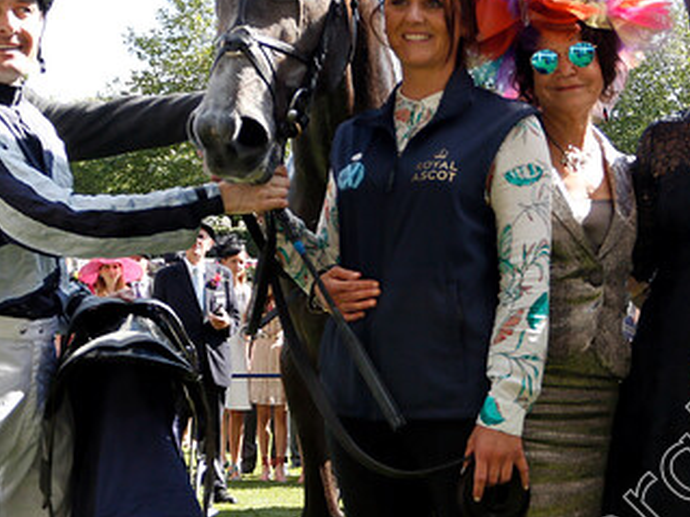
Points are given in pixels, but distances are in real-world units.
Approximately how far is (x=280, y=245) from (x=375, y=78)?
92cm

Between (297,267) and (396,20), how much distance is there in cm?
65

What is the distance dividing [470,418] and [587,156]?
2.70 feet

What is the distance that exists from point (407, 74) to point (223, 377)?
793cm

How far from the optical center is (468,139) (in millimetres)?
2841

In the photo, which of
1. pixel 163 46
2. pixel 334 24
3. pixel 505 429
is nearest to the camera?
pixel 505 429

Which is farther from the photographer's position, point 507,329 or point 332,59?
point 332,59

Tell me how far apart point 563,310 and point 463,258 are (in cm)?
33

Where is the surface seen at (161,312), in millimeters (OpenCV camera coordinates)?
(-488, 152, 3387)

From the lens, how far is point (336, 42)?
11.3ft

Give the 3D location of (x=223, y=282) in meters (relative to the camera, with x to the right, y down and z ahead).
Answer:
(-1.21, 0.26, 12.72)

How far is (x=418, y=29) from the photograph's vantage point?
2945mm

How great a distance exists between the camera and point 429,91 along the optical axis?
3019mm

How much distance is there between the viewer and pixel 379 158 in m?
2.95

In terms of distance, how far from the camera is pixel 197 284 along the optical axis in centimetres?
1108

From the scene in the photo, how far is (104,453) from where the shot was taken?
315 cm

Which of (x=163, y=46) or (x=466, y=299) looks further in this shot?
(x=163, y=46)

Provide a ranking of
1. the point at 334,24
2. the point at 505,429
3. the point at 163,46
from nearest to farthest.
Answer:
the point at 505,429
the point at 334,24
the point at 163,46

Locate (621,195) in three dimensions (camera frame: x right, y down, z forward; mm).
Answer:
(724, -169, 3096)

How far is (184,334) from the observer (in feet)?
11.3

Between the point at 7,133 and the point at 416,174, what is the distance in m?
1.04

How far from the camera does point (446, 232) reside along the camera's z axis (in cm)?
280

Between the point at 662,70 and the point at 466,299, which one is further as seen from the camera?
the point at 662,70
